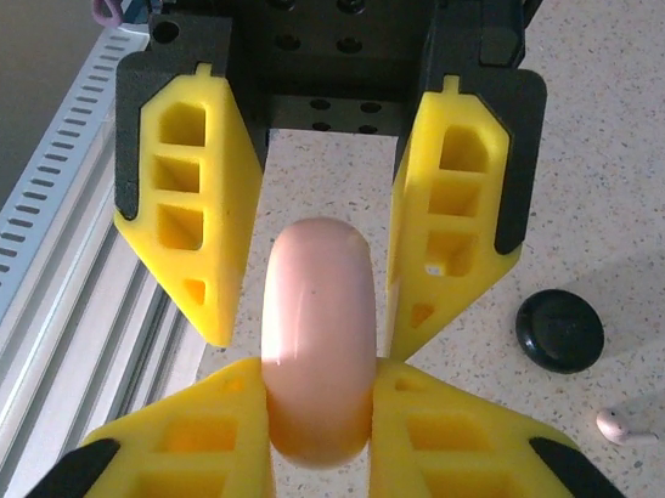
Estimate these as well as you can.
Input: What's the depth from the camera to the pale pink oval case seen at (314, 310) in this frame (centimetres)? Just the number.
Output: 8.0
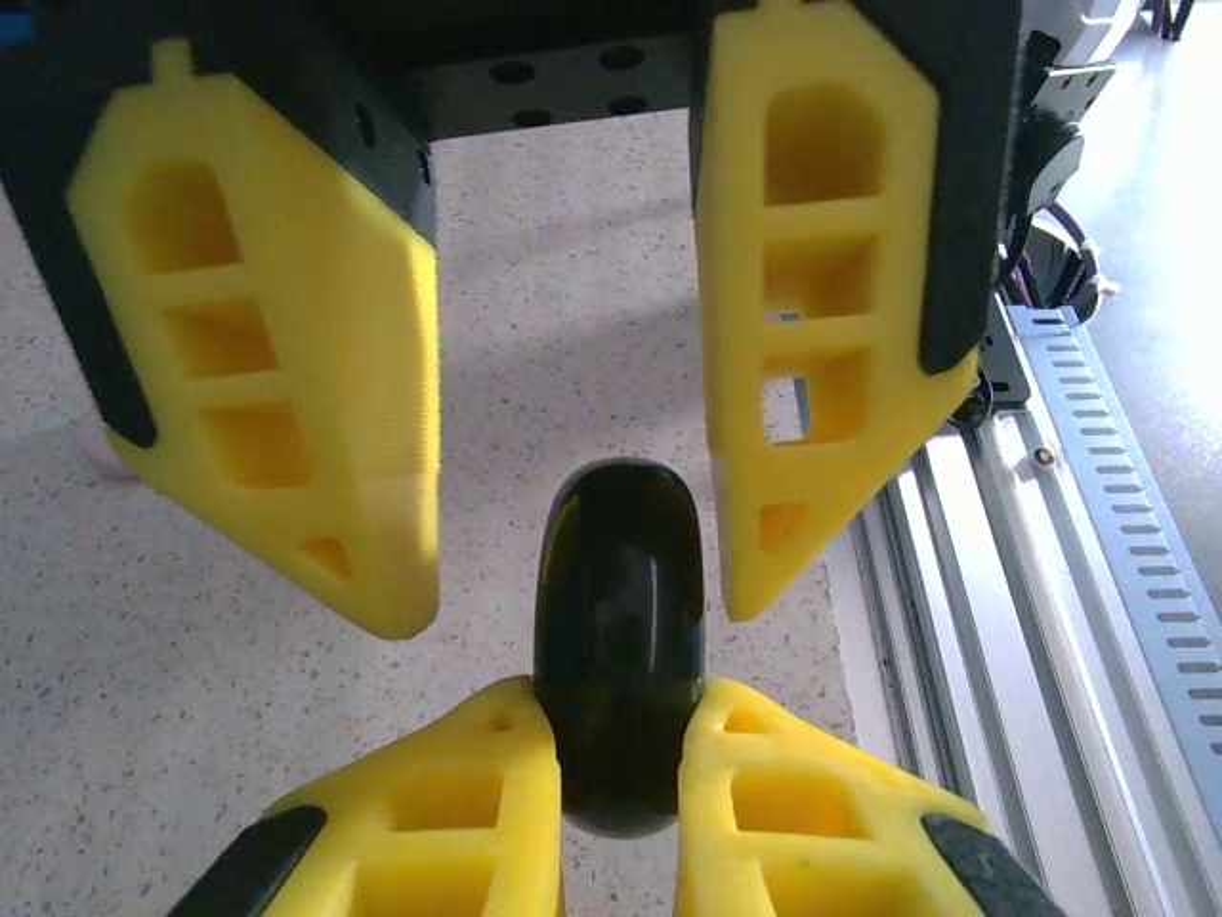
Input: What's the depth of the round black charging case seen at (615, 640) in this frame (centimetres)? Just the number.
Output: 7.9
